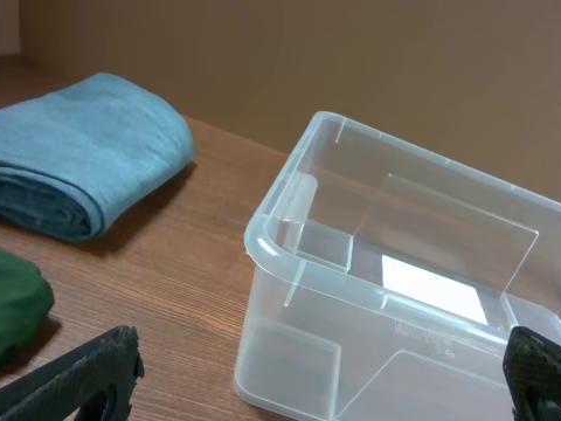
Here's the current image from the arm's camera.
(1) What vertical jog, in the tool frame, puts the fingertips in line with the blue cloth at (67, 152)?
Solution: 2.9cm down.
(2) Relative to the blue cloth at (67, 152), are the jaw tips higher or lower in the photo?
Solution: Lower.
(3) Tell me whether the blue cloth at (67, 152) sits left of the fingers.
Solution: Yes.
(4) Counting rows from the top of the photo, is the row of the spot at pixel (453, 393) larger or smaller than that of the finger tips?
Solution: Larger.
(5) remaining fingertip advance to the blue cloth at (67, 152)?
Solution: About 25.2cm.
